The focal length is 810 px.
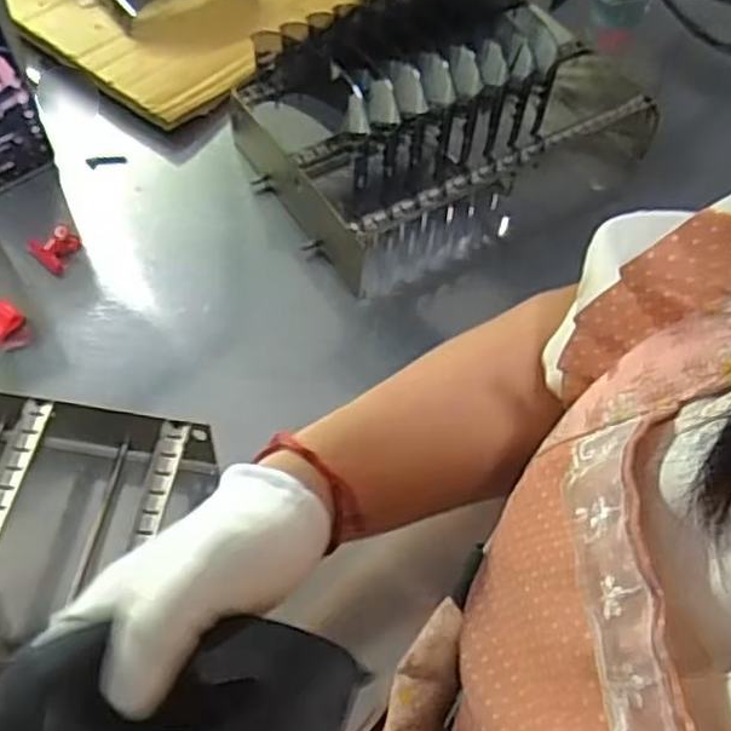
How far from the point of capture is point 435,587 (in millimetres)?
625

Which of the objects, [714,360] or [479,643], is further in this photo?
[479,643]

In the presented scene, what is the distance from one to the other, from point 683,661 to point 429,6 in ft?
1.805

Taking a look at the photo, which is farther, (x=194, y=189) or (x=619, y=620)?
(x=194, y=189)

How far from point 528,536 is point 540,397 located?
0.355 feet

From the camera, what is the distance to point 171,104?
2.351ft

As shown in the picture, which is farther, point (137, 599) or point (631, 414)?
point (631, 414)

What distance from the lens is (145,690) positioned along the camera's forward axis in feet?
0.858

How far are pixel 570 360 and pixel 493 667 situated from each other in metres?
0.130

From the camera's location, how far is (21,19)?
738 mm

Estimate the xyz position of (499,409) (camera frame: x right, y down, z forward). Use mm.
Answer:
(64, 21, 396)

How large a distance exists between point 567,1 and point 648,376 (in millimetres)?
737

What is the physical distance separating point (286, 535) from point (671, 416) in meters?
0.141

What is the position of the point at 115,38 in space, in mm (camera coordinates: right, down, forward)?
(-238, -312, 755)

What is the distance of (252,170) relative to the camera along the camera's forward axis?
0.692 metres

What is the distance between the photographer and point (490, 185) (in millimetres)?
647

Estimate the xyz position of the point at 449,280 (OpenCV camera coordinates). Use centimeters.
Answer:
(7.4, -7.6, 71.9)

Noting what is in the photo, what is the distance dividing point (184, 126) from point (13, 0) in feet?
0.703

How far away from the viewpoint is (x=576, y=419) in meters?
0.331

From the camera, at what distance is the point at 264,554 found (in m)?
0.290

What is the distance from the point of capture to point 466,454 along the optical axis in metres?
0.388

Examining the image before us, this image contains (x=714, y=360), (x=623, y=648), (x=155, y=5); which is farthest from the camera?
(x=155, y=5)

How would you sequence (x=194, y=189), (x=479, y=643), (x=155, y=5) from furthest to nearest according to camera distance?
(x=155, y=5), (x=194, y=189), (x=479, y=643)
